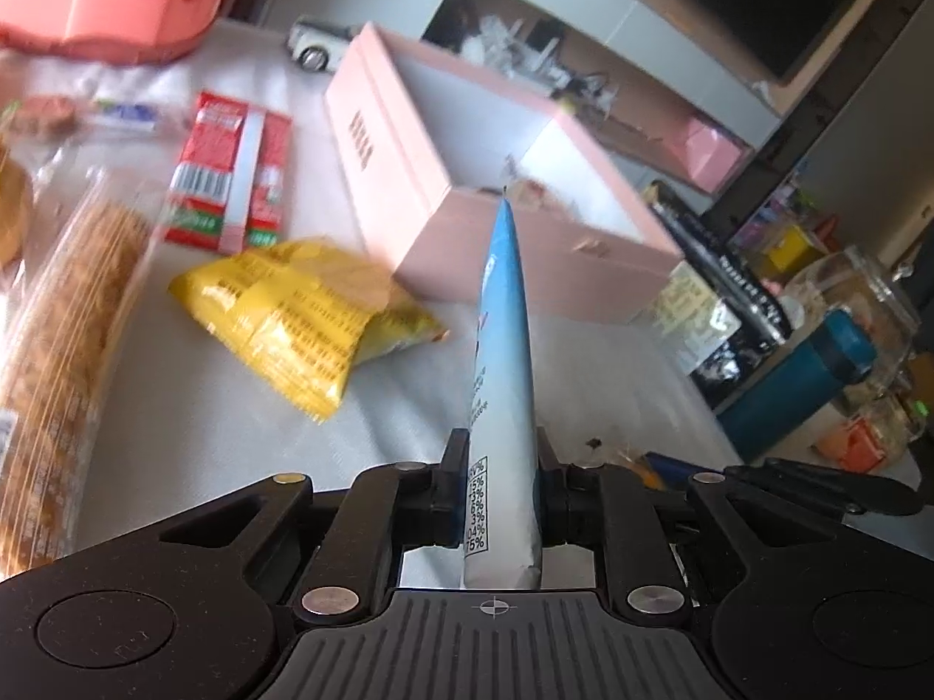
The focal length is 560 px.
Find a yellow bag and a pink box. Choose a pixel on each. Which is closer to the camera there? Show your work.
Yellow bag: pixel (307, 310), depth ≈ 19.4 cm
Pink box: pixel (607, 261), depth ≈ 32.0 cm
Comparison: 19.4 < 32.0
Closer: yellow bag
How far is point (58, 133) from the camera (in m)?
0.196
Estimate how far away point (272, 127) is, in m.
0.301
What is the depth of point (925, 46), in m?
2.229
